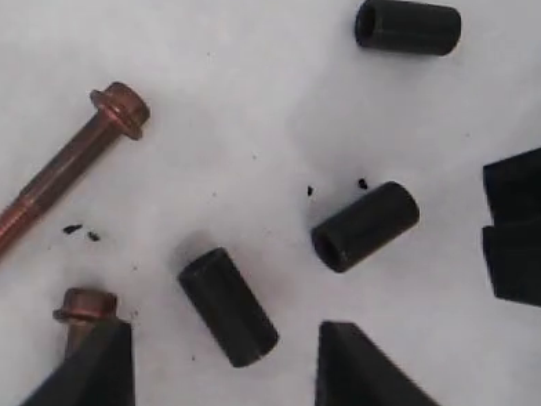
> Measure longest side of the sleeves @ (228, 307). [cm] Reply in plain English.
3.6 cm end to end.
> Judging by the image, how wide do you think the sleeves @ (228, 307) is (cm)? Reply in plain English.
I'd put it at 1.7 cm.
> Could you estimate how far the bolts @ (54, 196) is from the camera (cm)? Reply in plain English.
Close to 20.0 cm.
